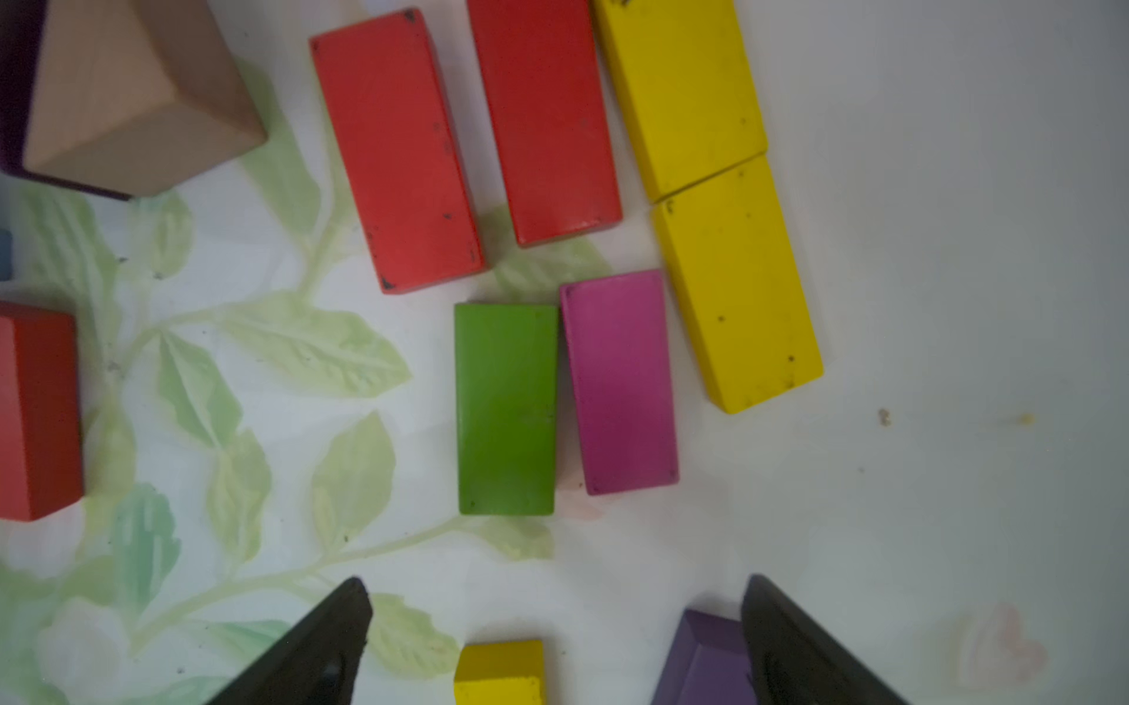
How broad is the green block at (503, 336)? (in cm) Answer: 2.9 cm.
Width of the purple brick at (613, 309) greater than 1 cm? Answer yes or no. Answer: Yes.
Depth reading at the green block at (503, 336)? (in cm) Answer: 11.1 cm.
